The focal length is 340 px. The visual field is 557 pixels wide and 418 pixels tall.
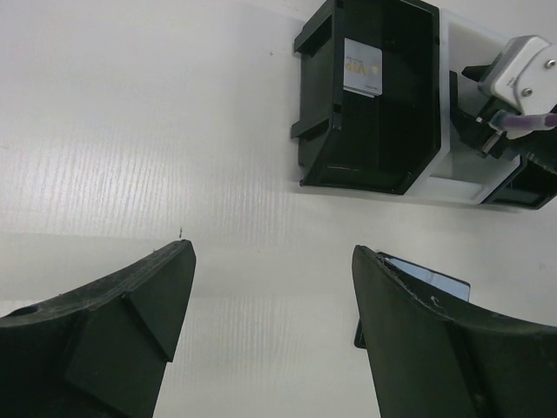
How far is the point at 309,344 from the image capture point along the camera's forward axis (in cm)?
33.4

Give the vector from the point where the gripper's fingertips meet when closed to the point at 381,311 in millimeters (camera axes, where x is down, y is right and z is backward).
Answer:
(14, 35, 47)

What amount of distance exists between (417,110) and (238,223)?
20.5 centimetres

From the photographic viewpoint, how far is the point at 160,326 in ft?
0.360

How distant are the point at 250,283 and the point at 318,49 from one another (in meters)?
0.218

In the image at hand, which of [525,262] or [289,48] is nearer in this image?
[289,48]

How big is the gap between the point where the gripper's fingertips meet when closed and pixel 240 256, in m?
0.166

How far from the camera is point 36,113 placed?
0.827 feet

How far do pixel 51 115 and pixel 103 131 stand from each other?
3.6 cm

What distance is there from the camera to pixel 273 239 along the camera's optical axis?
12.76 inches

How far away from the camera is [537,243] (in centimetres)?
49.4

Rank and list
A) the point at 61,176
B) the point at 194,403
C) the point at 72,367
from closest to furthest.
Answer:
the point at 72,367, the point at 61,176, the point at 194,403

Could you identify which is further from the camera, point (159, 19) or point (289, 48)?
point (289, 48)

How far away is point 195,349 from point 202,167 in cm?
15.7

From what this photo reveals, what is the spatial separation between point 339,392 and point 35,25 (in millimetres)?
418

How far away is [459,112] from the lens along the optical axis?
0.348m

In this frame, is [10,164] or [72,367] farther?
[10,164]

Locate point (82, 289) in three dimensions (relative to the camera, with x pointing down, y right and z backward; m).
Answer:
(0.021, -0.054, -0.091)

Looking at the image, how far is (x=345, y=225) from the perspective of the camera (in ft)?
1.174

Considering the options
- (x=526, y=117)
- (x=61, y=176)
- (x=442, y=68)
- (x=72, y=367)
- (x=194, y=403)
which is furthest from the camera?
(x=442, y=68)

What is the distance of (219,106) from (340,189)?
14.6cm

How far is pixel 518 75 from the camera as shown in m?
0.229

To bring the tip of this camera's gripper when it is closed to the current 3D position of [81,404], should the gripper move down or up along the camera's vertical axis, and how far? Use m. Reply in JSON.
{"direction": "down", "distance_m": 0.025}

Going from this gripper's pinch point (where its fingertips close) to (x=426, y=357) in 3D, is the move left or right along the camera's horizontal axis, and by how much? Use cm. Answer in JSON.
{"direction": "right", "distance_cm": 3.4}

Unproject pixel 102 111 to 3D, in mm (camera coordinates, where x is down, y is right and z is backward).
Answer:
(-80, -144, -270)

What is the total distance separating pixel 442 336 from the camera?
63 millimetres

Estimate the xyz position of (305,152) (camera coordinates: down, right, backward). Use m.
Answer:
(-0.056, 0.021, -0.319)
